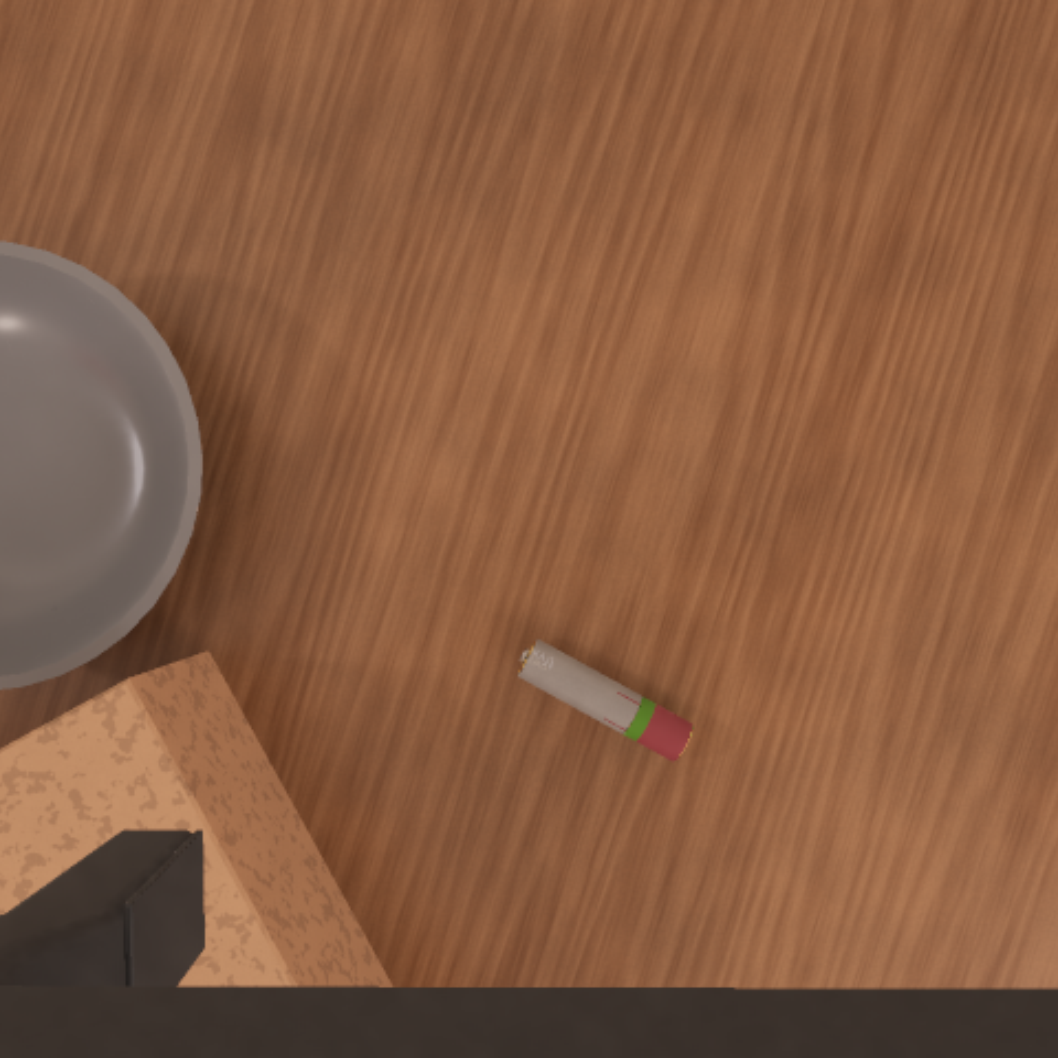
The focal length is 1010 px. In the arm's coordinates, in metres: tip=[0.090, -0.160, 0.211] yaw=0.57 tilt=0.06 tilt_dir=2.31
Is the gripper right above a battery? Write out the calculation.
Battery: pixel (605, 699)
Going straight down, the gripper lands at: (604, 709)
Offset right in the picture ≈ 0.000 m
Offset up in the picture ≈ 0.002 m
Picture right, in the arm's axes = (cos(yaw), sin(yaw)) = (cos(0.57), sin(0.57)) = (0.842, 0.540)
Picture up, in the arm's axes = (-sin(yaw), cos(yaw)) = (-0.540, 0.842)
Move = offset right * picture right + offset up * picture up = 0.000 * (0.842, 0.540) + 0.002 * (-0.540, 0.842) = (-0.001, 0.002) m
New position = tip + move = (0.090, -0.160) + (-0.001, 0.002) = (0.089, -0.158) m
Length of the move = sqrt((-0.001)^2 + 0.002^2) = 0.002 m
Lined up (within 0.02 m)? 0.002 < 0.02, so yes
